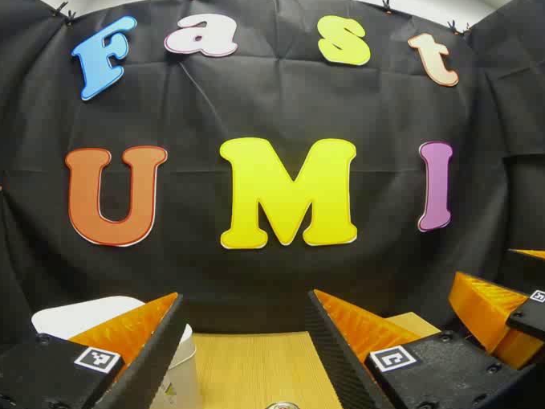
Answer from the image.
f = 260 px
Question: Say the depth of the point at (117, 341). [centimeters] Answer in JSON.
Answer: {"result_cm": 7.5}

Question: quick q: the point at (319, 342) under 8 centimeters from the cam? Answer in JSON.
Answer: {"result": false}

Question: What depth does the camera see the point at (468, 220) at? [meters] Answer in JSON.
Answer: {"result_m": 0.696}

